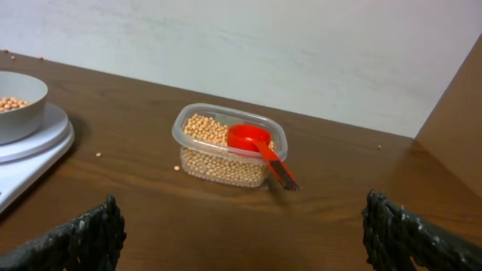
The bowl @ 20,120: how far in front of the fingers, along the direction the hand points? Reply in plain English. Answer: The bowl @ 20,120 lies ahead of the gripper tips, along the gripper axis, by 171 mm.
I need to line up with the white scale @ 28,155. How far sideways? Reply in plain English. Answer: In the left-right direction, the white scale is displaced from the claw by 243 mm left.
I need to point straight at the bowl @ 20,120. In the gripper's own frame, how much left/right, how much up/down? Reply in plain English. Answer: Aligning the claw with the bowl @ 20,120 in gripper coordinates takes 237 mm left and 24 mm down.
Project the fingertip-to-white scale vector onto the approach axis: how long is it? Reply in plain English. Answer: The white scale lies ahead of the gripper tips, along the gripper axis, by 170 mm.
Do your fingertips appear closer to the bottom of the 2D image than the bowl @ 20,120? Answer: Yes.
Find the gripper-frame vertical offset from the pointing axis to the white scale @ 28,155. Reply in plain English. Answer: The up/down offset of the white scale @ 28,155 from the tool axis, in the gripper's own frame, is 67 mm down.
